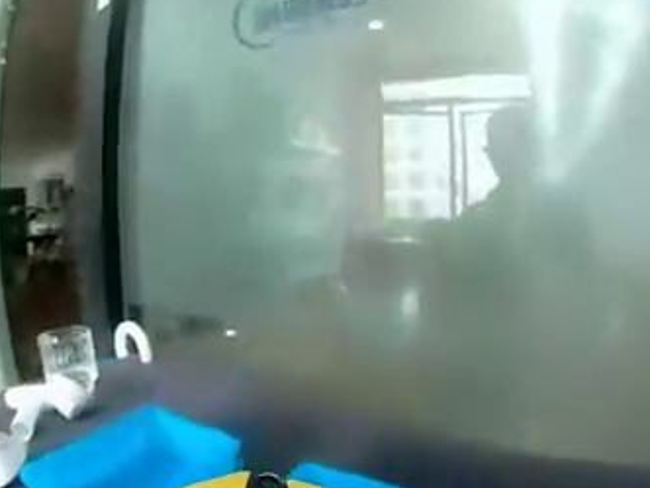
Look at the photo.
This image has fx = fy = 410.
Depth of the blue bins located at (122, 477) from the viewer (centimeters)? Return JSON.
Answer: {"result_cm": 30.8}
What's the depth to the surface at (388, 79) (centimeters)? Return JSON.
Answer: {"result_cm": 45.1}
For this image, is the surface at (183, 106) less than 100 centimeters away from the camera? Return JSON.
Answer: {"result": true}
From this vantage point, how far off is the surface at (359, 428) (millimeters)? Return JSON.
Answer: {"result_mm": 451}
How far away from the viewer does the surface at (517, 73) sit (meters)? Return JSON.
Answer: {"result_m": 0.379}
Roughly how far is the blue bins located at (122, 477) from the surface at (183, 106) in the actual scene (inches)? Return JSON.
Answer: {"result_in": 21.2}
